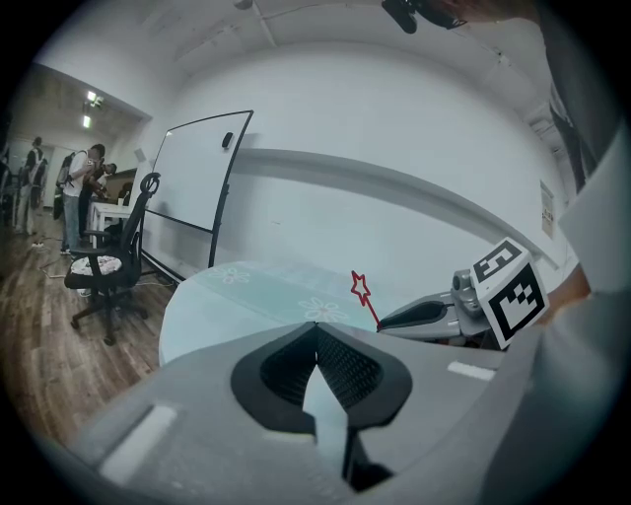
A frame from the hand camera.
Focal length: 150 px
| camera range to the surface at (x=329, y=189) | 104.4 cm. |
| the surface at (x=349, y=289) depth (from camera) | 73.3 cm. |
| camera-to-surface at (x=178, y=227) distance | 132.8 cm. |
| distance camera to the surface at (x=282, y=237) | 111.7 cm. |
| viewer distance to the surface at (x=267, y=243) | 113.9 cm. |
